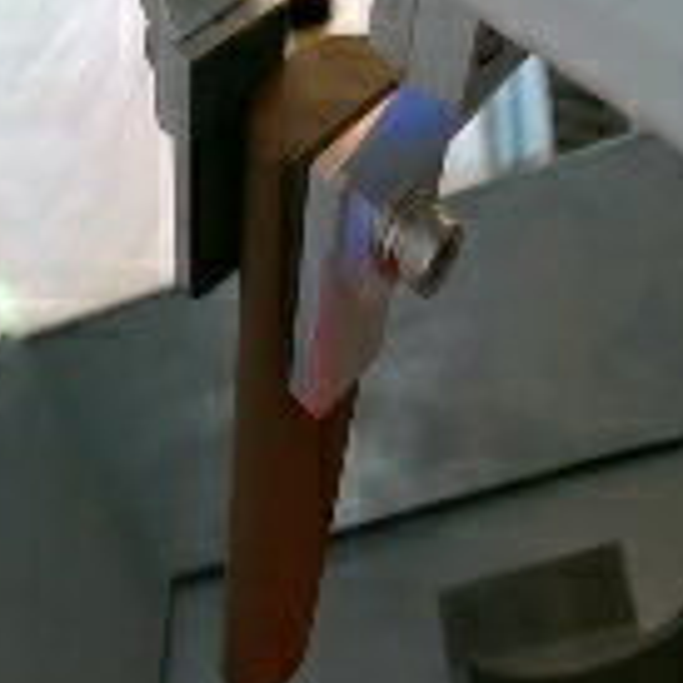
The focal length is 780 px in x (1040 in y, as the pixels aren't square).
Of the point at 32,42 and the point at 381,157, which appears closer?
the point at 381,157

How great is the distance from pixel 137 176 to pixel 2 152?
140 millimetres

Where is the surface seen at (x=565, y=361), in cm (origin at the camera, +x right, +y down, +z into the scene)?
(18.1, 1.4, 67.5)

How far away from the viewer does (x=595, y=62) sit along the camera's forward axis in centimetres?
7.9

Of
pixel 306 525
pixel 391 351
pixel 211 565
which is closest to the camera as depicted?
pixel 306 525

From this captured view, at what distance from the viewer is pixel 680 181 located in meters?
0.716

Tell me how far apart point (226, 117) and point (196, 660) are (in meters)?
0.491

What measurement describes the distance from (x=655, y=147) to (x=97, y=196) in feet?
1.719

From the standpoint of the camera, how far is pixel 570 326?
0.683 metres

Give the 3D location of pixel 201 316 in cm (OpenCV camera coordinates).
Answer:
(-12.7, -1.7, 70.7)

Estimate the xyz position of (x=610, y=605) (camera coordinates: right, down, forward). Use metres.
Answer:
(0.170, 0.128, 0.515)

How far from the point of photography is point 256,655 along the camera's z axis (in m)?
0.212

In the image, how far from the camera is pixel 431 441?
2.167ft

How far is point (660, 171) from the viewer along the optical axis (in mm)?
719

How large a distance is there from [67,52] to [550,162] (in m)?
0.467

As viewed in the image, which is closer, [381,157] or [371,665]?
[381,157]

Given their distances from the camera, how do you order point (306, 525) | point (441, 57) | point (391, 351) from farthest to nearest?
point (391, 351)
point (306, 525)
point (441, 57)

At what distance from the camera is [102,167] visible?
2.620 ft

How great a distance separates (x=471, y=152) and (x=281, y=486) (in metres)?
0.664

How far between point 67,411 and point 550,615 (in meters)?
0.427

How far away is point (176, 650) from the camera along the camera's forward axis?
22.89 inches

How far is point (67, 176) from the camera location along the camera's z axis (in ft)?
2.613

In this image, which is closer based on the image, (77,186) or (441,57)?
(441,57)
